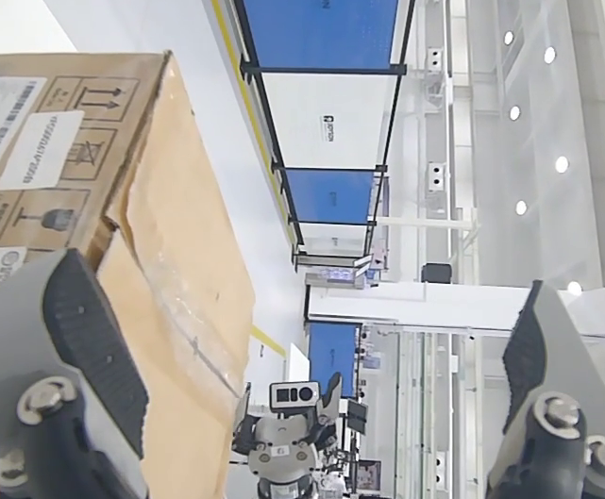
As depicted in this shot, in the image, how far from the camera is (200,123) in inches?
99.53

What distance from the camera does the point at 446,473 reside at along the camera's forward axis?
6.756m

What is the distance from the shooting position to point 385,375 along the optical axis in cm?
724.1

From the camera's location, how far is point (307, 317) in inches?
261.48

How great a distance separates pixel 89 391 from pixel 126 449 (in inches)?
0.55

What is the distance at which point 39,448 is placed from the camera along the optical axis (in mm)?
71

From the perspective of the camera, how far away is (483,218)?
6804 millimetres

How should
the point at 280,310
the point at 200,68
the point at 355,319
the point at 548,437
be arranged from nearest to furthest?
the point at 548,437, the point at 200,68, the point at 280,310, the point at 355,319

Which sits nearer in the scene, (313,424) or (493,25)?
(313,424)

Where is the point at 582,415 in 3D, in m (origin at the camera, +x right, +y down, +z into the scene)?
(0.050, 0.030, 0.078)

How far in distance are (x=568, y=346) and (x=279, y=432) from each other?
420 mm

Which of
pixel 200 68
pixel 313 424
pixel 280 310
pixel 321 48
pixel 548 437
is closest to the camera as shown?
pixel 548 437

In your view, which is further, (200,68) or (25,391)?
(200,68)

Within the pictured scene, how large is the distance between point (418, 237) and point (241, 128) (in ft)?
14.019

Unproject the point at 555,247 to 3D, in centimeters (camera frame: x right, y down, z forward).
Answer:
(355.1, -2.5, 621.9)

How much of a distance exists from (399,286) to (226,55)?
14.112 ft

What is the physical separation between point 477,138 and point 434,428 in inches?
179.49

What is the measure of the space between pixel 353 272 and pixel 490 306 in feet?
6.259

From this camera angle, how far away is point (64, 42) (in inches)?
16.32

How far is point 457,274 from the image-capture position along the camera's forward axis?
6.981 m

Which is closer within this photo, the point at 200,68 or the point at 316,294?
the point at 200,68

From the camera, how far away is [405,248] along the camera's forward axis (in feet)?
22.576

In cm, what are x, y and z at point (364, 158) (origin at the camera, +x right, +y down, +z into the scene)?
(56.8, -81.8, 409.7)
